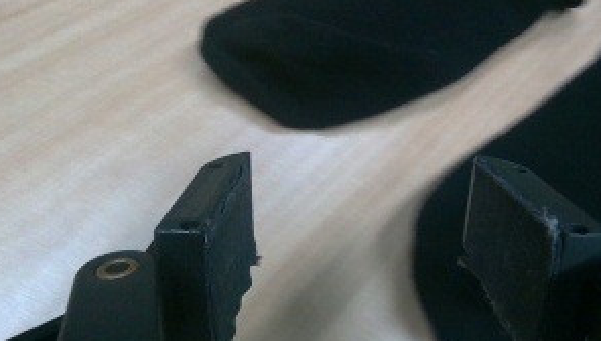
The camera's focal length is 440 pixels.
Depth of the spot at (453, 94) from the viewer?
Around 18.2 centimetres

Looking at this photo, what's the depth of the spot at (421, 94)?
Around 17.9 centimetres

Of the spot at (378, 19) and the spot at (130, 151), which has the smaller depth?
The spot at (130, 151)

Give the range difference of the spot at (277, 13) relative to the spot at (126, 301).
Around 12.0 centimetres

Please report the distance between the lens and the spot at (258, 305).
Around 13.9 centimetres

